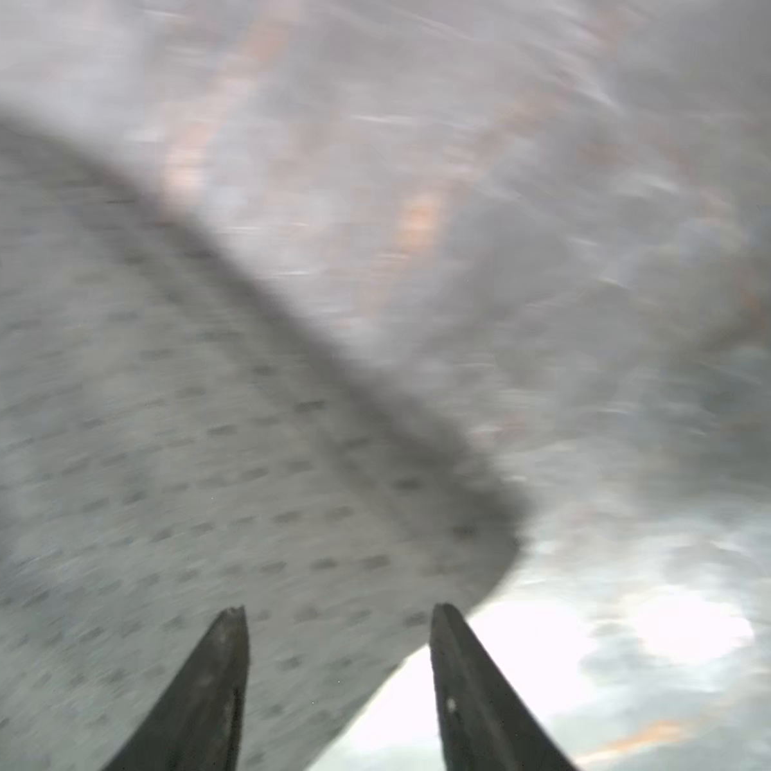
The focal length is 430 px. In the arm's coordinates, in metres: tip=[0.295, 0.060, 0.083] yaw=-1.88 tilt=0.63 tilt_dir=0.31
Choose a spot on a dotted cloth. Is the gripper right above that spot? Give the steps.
Dotted cloth: at (56, 456)
Spot straight below the gripper: (415, 540)
Gap right in the image ≈ -0.165 m
Gap up in the image ≈ 0.023 m
Image right, in the arm's axes = (cos(yaw), sin(yaw)) = (cos(-1.88), sin(-1.88)) = (-0.304, -0.953)
Image up, in the arm's axes = (-sin(yaw), cos(yaw)) = (0.953, -0.304)
Move = gap right · image right + gap up · image up = -0.165 · (-0.304, -0.953) + 0.023 · (0.953, -0.304) = (0.072, 0.150) m
Goal = tip + move = (0.295, 0.060) + (0.072, 0.150) = (0.367, 0.210) m
Length of the move = √(0.072² + 0.150²) = 0.166 m
Lined up (within 0.02 m)? 0.166 ≥ 0.02, so no
